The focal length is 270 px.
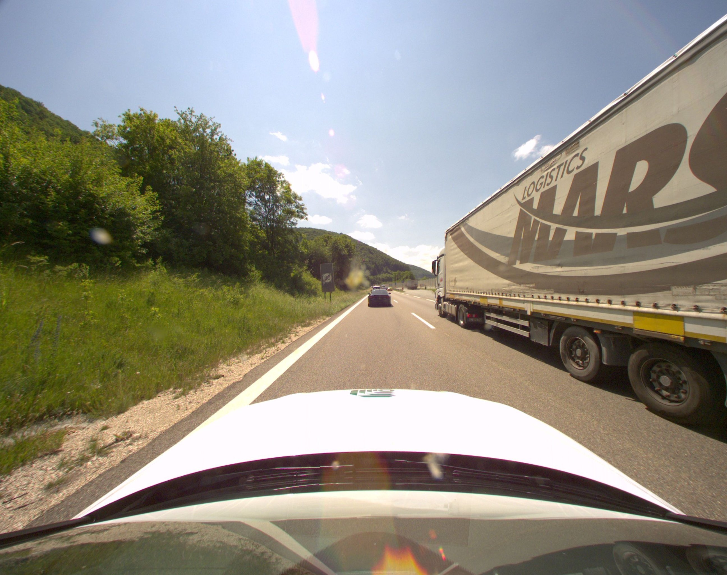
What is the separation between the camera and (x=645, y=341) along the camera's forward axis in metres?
3.61

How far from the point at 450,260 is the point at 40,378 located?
1160 cm

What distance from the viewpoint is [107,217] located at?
35.5 ft

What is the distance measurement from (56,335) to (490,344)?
991cm

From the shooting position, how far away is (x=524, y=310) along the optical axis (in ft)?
19.6

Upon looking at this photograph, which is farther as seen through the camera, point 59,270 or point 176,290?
point 176,290

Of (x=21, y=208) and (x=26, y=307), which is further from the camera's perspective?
(x=21, y=208)

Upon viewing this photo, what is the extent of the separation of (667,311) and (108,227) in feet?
52.8

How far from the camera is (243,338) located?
27.7ft

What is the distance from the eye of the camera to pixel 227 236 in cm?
1909

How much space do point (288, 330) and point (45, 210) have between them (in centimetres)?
1009

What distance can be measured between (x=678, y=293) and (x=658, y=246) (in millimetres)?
563

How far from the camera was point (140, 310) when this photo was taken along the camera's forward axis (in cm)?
823

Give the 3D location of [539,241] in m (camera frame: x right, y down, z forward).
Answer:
(3.35, -0.85, 5.34)

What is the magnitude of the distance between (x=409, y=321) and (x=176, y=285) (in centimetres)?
1033

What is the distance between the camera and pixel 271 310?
46.7 ft

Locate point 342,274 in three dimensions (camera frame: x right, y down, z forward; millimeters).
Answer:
(-6324, -2741, 66267)

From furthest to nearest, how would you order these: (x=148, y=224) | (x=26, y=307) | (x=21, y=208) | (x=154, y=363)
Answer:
1. (x=148, y=224)
2. (x=21, y=208)
3. (x=26, y=307)
4. (x=154, y=363)

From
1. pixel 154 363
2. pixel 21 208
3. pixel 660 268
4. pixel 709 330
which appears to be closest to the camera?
pixel 709 330

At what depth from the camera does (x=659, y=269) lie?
10.1 ft

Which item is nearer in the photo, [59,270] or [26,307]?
[26,307]

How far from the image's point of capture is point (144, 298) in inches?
378

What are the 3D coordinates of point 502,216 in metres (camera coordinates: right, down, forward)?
(3.37, -1.73, 6.85)
